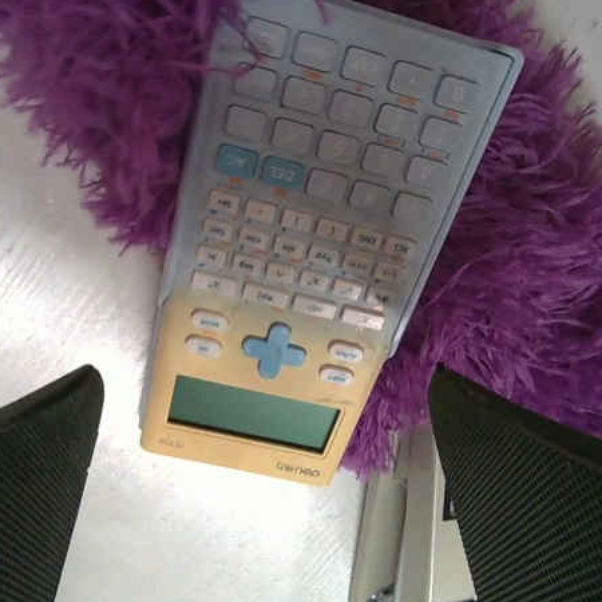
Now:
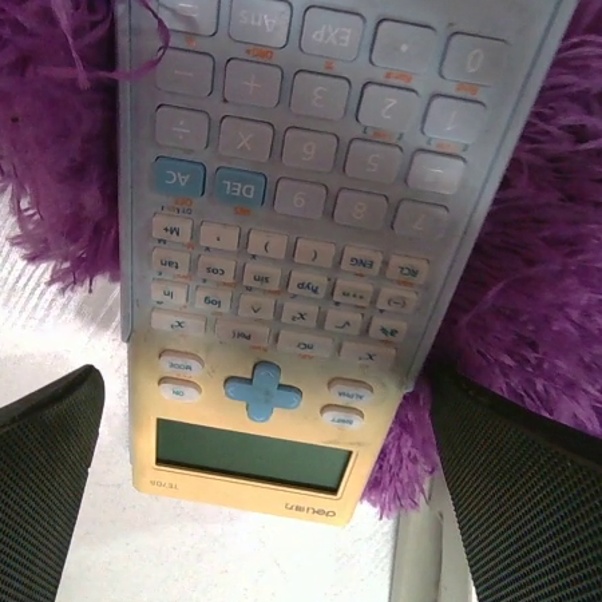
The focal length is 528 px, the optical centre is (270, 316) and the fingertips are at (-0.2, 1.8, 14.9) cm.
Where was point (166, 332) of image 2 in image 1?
[202, 291]
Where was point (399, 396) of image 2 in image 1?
[383, 358]
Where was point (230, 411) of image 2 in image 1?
[244, 367]
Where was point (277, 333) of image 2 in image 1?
[294, 296]
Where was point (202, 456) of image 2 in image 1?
[210, 415]
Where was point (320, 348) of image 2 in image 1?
[326, 311]
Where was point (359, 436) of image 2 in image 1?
[348, 395]
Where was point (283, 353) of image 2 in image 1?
[295, 314]
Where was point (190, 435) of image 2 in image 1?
[203, 392]
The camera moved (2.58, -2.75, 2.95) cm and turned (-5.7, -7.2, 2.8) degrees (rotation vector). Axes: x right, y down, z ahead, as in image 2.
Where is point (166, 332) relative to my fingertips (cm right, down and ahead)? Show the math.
Same point in image 1: (202, 291)
Lens distortion: small
Corrected for the turn = (202, 291) rotated by (5.7, 7.2, -2.8) degrees = (266, 240)
Shift in x = 266 - 166 = 100 px
Pixels from centre = 266 - 270 = -4 px
Depth = (focal length × move right - pixels from centre × move ahead) / shift = (528 × 2.58 - (-4) × 2.95) / 100 = (1362.24 - (-11.8)) / 100 = 1374.04 / 100 = 13.7 cm
Right of the camera = (x - centre x) × depth / focal length = (166 - 270) × 13.7 / 528 = -2.7 cm
Down from the camera = (y - centre y) × depth / focal length = (332 - 316) × 13.7 / 528 = 0.4 cm
Offset = (right, down, depth) - fingertips = (-2.7, 0.4, 13.7) - (-0.2, 1.8, 14.9) = (-2.5, -1.4, -1.2) cm
Between the fingers? no
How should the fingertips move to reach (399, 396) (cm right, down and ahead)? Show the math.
Same point in image 1: (383, 358)
Lens distortion: small
Corrected for the turn = (383, 358) rotated by (5.7, 7.2, -2.8) degrees = (455, 298)
Shift in y = 298 - 396 = -98 px
Pixels from centre = 298 - 316 = -18 px
Depth = (focal length × move down - pixels from centre × move ahead) / shift = (528 × (-2.75) - (-18) × 2.95) / (-98) = (-1452 - (-53.1)) / (-98) = -1398.9 / (-98) = 14.3 cm
Right of the camera = (x - centre x) × depth / focal length = (399 - 270) × 14.3 / 528 = 3.5 cm
Down from the camera = (y - centre y) × depth / focal length = (396 - 316) × 14.3 / 528 = 2.2 cm
Offset = (right, down, depth) - fingertips = (3.5, 2.2, 14.3) - (-0.2, 1.8, 14.9) = (3.7, 0.4, -0.6) cm
Between the fingers? maybe
